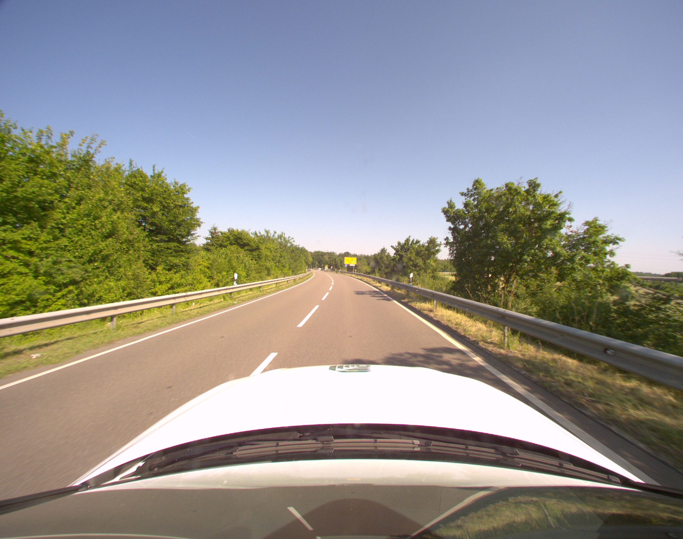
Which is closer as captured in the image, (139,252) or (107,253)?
(107,253)

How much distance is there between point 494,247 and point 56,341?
12754 millimetres

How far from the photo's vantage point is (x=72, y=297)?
7.38 meters

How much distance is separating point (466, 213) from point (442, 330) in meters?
9.12

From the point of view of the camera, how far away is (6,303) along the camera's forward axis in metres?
5.93

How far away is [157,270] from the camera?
423 inches

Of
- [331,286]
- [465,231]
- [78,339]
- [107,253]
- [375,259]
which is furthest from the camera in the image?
[375,259]

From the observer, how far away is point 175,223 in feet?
39.6

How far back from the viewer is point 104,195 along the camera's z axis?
28.0ft

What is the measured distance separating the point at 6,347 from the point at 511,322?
33.2 ft

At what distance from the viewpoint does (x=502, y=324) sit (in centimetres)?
496

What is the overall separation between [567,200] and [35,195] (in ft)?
55.8

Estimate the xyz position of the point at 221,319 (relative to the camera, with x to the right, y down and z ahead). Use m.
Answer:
(-3.85, 1.57, 7.88)

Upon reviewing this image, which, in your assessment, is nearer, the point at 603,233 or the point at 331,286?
the point at 603,233

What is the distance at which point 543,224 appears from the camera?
8.63 m

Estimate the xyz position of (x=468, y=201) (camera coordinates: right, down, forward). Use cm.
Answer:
(564, -304, 1183)

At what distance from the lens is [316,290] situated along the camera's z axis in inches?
701

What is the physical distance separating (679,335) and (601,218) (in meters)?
6.26

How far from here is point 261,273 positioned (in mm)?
26654

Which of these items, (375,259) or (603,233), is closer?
(603,233)

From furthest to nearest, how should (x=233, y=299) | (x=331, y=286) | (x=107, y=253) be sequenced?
1. (x=331, y=286)
2. (x=233, y=299)
3. (x=107, y=253)

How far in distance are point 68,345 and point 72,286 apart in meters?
4.00

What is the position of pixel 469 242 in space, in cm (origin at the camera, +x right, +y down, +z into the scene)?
(587, -119, 1219)
